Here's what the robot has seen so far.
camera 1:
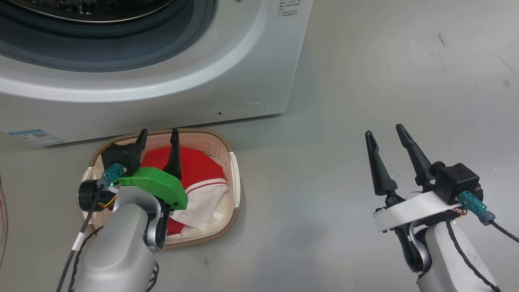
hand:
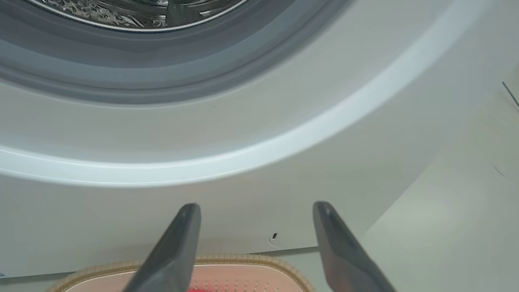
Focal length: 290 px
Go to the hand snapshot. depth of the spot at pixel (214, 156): 10 inches.
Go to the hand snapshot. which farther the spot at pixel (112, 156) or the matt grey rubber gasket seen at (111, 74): The spot at pixel (112, 156).
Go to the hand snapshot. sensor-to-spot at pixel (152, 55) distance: 8 inches.
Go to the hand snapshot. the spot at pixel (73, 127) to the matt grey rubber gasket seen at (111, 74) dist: 2 inches.
